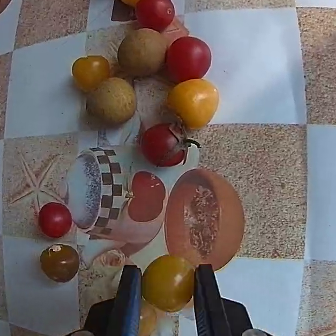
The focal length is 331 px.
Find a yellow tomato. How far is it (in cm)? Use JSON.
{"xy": [167, 283], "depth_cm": 11.4}
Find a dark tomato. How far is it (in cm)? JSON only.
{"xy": [60, 263], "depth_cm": 16.8}
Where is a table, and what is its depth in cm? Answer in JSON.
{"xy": [254, 64], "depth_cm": 15.3}
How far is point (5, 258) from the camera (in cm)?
20.3
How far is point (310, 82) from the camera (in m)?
0.144
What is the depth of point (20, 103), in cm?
19.8
